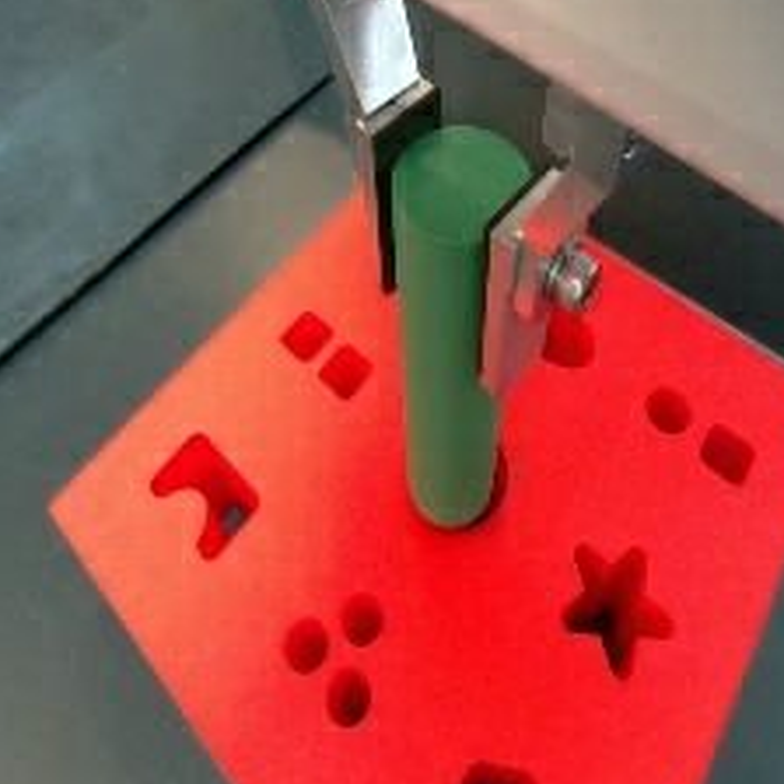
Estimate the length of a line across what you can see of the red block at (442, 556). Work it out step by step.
Real size ≈ 24.1 cm
Edge pixels: (121, 434), (742, 671)
Size in pixels = sqrt((742 - 121)^2 + (671 - 434)^2) = 665 px
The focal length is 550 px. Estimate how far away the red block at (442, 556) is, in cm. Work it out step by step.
Distance = focal length * real size / size in pixels = 550 * 24.1 / 665 = 19.9 cm
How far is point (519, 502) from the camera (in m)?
0.205
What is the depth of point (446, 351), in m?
0.134
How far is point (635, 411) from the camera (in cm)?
22.1
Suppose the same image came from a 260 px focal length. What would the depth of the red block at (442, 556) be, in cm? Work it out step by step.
Distance = focal length * real size / size in pixels = 260 * 24.1 / 665 = 9.4 cm
